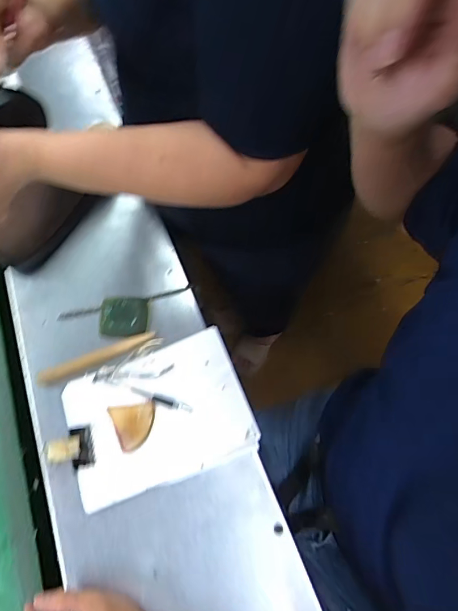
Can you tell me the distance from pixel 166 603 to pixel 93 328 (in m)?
0.332

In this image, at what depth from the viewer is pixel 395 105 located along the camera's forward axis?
219 millimetres

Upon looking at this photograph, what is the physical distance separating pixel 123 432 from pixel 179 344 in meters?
0.127

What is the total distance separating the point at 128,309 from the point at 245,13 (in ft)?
1.189

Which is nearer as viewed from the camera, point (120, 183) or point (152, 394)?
point (120, 183)

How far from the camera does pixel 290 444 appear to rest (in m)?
0.571

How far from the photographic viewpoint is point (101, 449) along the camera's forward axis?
0.491 metres

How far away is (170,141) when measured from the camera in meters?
0.368

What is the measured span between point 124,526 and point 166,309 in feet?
0.872

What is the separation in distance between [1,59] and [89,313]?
32.0cm

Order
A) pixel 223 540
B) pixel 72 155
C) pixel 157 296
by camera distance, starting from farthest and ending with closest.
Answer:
pixel 157 296, pixel 223 540, pixel 72 155

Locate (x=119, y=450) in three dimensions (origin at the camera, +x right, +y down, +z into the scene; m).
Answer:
(-0.130, 0.173, 0.489)

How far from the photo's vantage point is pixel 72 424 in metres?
0.505

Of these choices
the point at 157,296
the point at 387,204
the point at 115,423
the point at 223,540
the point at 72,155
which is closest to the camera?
the point at 72,155

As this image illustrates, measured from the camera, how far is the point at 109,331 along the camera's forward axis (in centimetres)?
55.6

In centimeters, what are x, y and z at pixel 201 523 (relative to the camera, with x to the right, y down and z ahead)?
(-3.1, 24.4, 45.9)

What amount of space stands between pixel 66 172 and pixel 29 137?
38 millimetres

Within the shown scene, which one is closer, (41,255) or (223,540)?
(223,540)

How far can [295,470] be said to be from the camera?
1.841ft

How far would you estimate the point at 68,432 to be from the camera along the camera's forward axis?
489 mm

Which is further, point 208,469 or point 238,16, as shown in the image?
point 208,469

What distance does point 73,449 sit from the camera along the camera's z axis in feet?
1.571

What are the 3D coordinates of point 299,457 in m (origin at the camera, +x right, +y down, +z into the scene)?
(0.097, 0.209, 0.564)
